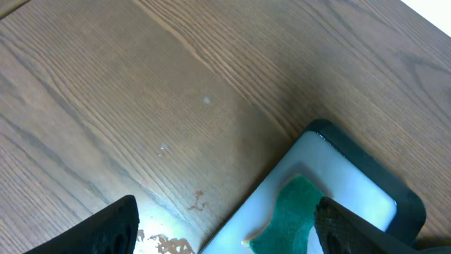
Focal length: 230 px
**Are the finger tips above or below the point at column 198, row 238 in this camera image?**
In the camera image, the finger tips are above the point at column 198, row 238.

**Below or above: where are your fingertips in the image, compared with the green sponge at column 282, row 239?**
In the image, the fingertips are above the green sponge at column 282, row 239.

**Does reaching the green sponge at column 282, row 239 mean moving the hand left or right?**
Right, judging by the image.

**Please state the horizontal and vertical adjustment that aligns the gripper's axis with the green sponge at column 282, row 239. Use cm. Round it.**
Move 7 cm to the right and 17 cm down.

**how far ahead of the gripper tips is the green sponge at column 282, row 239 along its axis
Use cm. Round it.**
Something like 12 cm.

